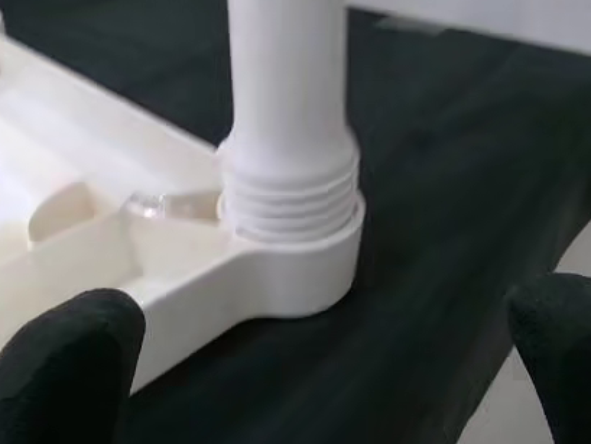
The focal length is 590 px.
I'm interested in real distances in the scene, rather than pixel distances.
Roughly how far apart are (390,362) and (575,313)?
160 mm

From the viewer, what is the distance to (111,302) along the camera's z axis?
0.092m

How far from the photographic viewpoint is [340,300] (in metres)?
0.265

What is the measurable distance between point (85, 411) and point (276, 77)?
15.7cm

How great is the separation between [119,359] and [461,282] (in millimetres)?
218

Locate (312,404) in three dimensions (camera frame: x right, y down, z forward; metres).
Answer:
(0.007, 0.071, 0.221)

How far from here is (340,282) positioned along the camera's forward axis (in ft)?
0.844

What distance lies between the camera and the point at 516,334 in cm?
10.0

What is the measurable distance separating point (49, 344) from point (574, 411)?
73 millimetres

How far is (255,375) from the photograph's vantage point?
0.230 m

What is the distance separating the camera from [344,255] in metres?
0.251

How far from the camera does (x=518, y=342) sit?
0.100m

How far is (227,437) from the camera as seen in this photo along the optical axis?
20.9 cm

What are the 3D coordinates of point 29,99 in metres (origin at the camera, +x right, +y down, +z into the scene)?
(-0.177, -0.081, 0.386)

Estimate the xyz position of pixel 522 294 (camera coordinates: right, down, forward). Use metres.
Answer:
(0.038, 0.012, 0.098)

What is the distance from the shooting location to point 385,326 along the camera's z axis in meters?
0.252

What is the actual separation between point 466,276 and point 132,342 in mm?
216
